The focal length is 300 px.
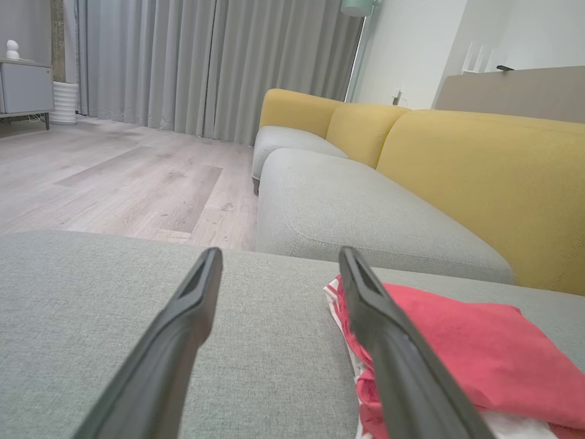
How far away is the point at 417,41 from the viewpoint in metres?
2.086

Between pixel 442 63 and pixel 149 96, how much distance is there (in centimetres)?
293.0

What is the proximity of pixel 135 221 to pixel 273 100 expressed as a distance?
193.4 centimetres

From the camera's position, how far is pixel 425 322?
0.240 m

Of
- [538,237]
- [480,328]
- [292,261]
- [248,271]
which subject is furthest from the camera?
[538,237]

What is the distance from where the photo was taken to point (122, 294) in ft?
0.868

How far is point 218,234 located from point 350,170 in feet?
1.992

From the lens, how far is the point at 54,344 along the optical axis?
7.83 inches

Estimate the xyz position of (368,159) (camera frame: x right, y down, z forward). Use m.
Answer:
(0.435, -0.343, 1.742)

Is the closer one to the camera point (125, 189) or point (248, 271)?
point (248, 271)

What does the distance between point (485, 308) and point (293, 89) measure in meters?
3.557

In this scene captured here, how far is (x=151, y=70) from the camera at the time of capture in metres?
3.198

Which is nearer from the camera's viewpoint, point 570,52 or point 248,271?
point 248,271

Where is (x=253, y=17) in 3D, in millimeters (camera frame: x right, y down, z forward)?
(-409, -2116, 3153)

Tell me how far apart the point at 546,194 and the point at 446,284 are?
47.8cm

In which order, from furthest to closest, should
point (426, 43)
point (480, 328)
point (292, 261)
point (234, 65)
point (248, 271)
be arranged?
point (234, 65)
point (426, 43)
point (292, 261)
point (248, 271)
point (480, 328)

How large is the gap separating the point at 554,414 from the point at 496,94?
4.940ft

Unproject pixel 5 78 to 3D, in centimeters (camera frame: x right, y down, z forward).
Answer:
(-186.0, -91.7, 179.1)

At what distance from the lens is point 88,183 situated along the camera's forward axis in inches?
57.81

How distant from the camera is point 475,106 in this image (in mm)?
1459

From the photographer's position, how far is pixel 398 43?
2388 mm

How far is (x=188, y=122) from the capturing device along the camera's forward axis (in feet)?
11.274

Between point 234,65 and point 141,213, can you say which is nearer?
point 141,213
